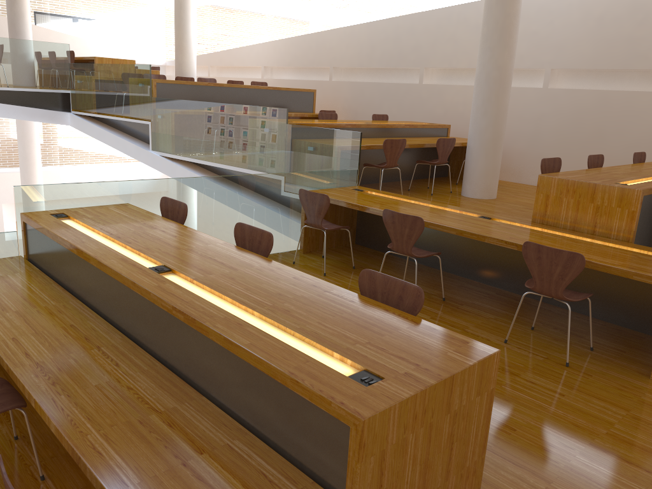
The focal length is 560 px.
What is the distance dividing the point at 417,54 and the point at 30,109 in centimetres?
654

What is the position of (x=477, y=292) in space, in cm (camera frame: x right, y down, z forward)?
(124, 39, 462)

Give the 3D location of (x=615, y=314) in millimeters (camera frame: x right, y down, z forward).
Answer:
(2095, 509, 4087)

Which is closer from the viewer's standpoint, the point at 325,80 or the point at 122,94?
the point at 122,94

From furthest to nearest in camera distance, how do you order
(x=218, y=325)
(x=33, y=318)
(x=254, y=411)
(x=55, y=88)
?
1. (x=55, y=88)
2. (x=33, y=318)
3. (x=218, y=325)
4. (x=254, y=411)

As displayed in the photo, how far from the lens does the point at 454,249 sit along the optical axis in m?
5.03

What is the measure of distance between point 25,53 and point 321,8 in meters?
5.39

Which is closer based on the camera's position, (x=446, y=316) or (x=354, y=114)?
(x=446, y=316)

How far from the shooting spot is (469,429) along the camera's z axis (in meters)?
2.09

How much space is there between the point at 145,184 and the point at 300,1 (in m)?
8.43

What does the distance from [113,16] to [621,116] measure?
12492 millimetres

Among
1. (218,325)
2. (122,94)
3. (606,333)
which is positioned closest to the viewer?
(218,325)

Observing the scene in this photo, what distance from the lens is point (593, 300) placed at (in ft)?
13.8

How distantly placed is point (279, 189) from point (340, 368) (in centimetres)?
345

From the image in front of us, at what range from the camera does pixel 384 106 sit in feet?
33.2

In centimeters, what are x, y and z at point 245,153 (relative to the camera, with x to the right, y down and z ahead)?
(-99, -112, 695)

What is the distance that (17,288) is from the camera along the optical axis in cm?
331

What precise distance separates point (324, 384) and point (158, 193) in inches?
124

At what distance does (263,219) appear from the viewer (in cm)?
520

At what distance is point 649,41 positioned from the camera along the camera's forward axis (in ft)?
22.8

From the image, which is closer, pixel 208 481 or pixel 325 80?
pixel 208 481

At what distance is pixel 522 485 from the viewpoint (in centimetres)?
230

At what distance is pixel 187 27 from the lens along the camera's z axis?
11269 millimetres
